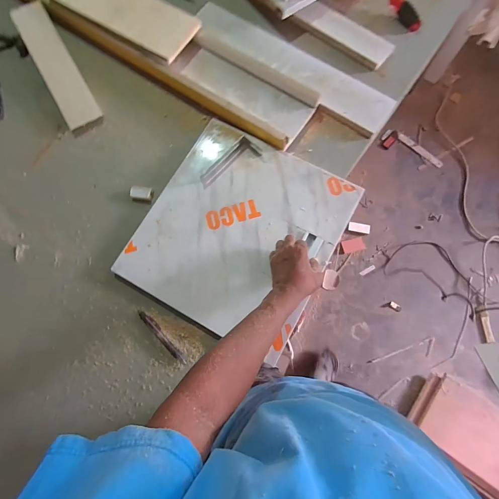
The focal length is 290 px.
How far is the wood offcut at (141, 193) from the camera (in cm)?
66.1
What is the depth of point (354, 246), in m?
1.463
